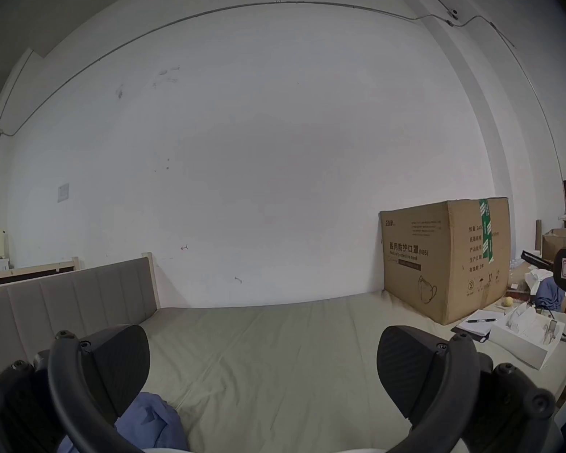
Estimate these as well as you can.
Tell me how far into the scene the spot at [191, 393] sits, measured from the camera. Tell me briefly. Somewhere near 0.42 metres.
Estimate the distance that separates the spot at [327, 120] and the spot at [202, 171]. Tell me briefly. ~0.89 metres
is the spot at [202, 171] further away than 0.94 metres from cam Yes
please estimate depth for the spot at [240, 260]
Tell me briefly. Roughly 1.21 metres from the viewpoint.
Which has more distance from the camera: the spot at [327, 120] or the spot at [154, 354]? Answer in a sentence. The spot at [327, 120] is more distant.
Let me check the distance from the spot at [240, 260] to the spot at [154, 354]. Tell me briefly. Estimated: 0.73 metres.
